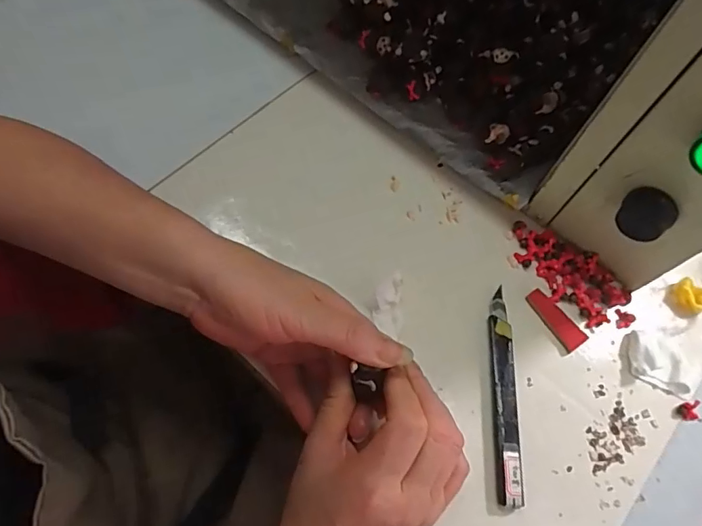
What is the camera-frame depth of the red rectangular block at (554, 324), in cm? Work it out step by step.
Edges: (533, 290), (579, 346)
Actual span across the line of sight ≈ 5.3 cm
Span in the image = √((579 - 533)² + (346 - 290)²) = 72 px
Focal length ≈ 480 px
Distance = focal length × actual span / span in the image = 480 × 5.3 / 72 = 35.3 cm
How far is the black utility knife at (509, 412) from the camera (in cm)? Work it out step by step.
Edges: (497, 288), (512, 510)
Actual span across the line of sight ≈ 15.0 cm
Span in the image = √((512 - 497)² + (510 - 288)²) = 223 px
Distance = focal length × actual span / span in the image = 480 × 15.0 / 223 = 32.3 cm
